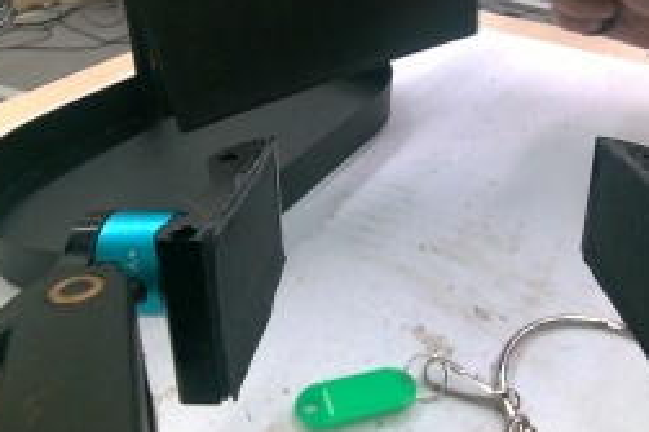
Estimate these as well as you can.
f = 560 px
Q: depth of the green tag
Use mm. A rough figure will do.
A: Depth: 216 millimetres.
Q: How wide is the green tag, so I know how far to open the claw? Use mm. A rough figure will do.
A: It's about 18 millimetres across.
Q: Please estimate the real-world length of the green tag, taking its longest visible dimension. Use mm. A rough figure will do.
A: 47 millimetres end to end.
